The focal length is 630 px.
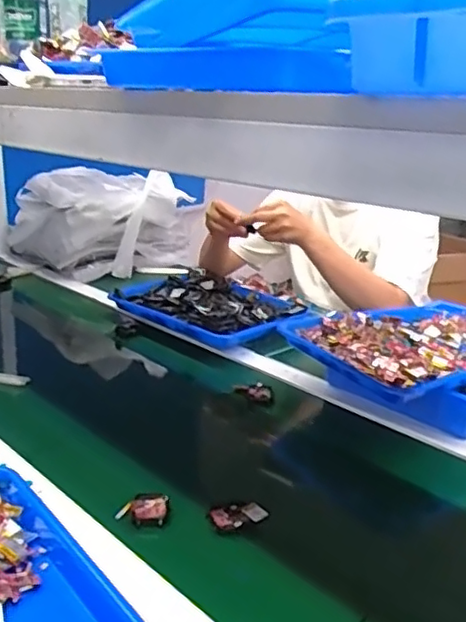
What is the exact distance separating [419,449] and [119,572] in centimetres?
41.4

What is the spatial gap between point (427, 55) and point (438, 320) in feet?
2.394

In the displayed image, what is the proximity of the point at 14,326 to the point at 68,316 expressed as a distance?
0.239 meters

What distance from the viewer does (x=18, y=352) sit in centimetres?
158.0

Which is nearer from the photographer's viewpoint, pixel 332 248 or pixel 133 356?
pixel 332 248

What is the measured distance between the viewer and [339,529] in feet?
3.019

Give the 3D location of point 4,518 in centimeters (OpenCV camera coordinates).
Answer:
(-21.6, 19.6, 59.5)

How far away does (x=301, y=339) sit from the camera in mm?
869

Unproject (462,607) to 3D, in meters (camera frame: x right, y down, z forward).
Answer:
(0.283, 0.366, 0.809)

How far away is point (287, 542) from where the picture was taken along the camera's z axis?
0.946 m

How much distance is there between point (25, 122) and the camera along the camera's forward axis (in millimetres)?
570

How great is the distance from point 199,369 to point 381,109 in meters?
0.764

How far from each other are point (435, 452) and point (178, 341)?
17.35 inches

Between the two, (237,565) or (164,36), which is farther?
(237,565)

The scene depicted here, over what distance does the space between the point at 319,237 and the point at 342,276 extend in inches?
3.21

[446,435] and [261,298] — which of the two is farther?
[261,298]

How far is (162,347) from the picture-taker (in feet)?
3.526

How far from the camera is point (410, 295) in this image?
118.0 centimetres

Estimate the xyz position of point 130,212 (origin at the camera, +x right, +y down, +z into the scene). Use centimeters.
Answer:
(-21.7, -20.8, 132.1)

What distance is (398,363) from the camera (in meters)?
0.783

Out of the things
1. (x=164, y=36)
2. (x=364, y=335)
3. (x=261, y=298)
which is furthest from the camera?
(x=261, y=298)

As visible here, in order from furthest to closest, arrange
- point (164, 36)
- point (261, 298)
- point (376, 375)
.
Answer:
point (261, 298) > point (376, 375) > point (164, 36)

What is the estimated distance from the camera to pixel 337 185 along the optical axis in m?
0.348
